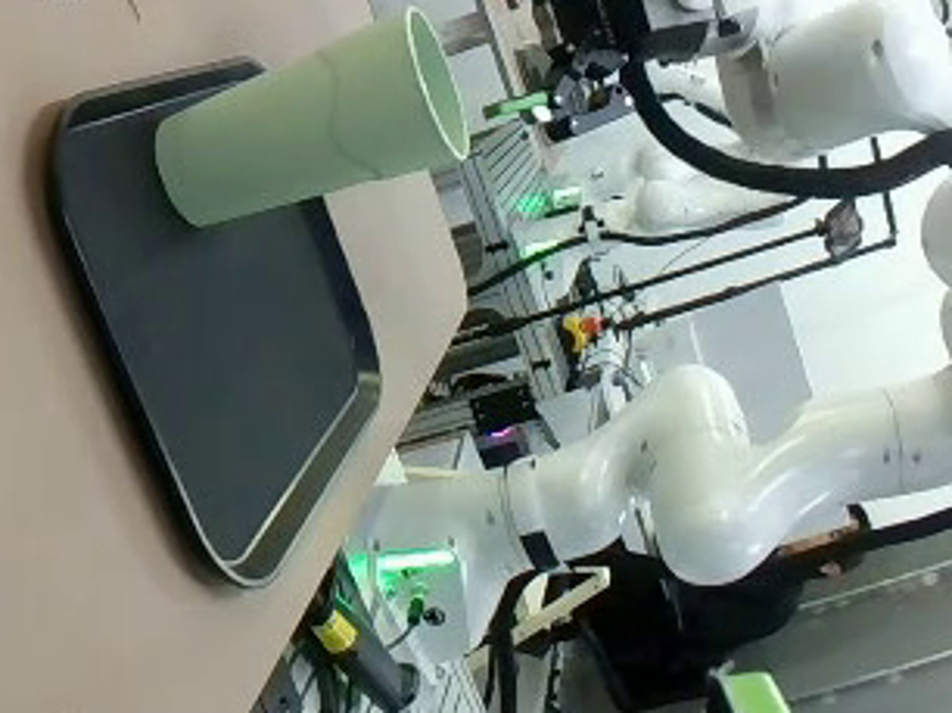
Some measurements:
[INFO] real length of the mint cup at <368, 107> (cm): 16.5
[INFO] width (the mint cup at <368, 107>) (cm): 6.7
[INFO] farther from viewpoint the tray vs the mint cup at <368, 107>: tray
